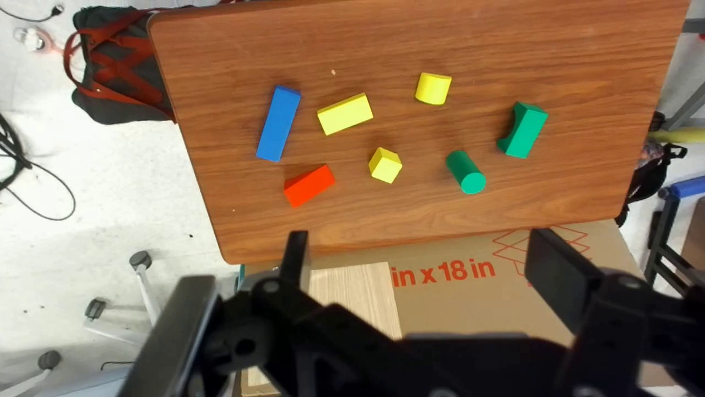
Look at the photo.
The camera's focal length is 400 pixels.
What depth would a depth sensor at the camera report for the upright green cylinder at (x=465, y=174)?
19.5 inches

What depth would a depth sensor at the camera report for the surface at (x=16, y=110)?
48.6 inches

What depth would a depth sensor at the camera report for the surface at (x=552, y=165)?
21.9 inches

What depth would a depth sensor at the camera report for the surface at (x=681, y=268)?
58.6 inches

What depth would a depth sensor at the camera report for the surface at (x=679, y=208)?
60.1 inches

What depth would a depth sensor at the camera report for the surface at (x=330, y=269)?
24.1 inches

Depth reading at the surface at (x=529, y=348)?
3.6 inches

